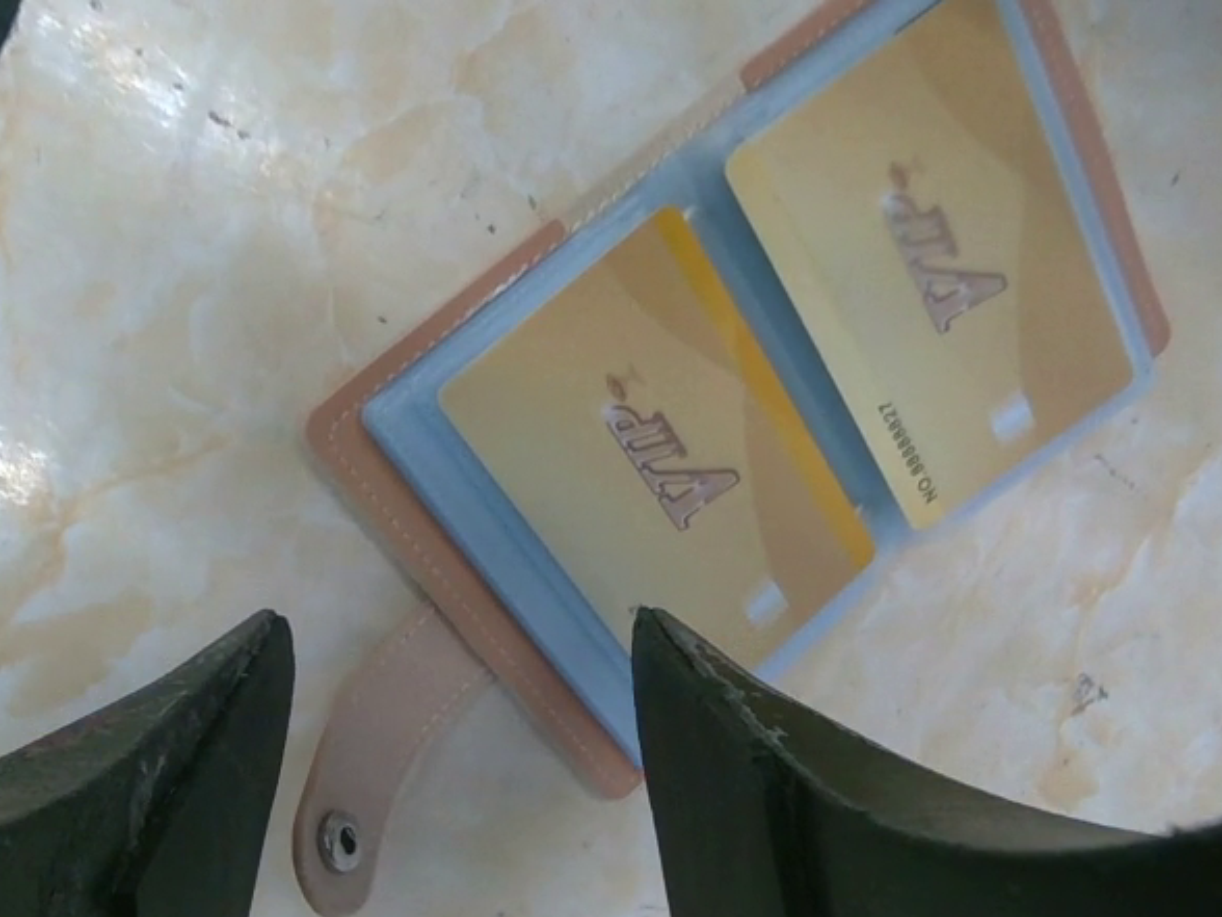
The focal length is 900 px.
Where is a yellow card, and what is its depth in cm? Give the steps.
Location: (896, 186)
Edges: (809, 330), (1067, 194)
Span in pixels = √((1067 − 809)² + (330 − 194)²) = 292 px
Physical span ≈ 5.5 cm
Distance = focal length × physical span / span in pixels = 900 × 5.5 / 292 = 17.0 cm
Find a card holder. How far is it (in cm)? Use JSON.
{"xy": [414, 479], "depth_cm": 15.3}
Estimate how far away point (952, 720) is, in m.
0.214
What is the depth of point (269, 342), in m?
0.152
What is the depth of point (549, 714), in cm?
17.9
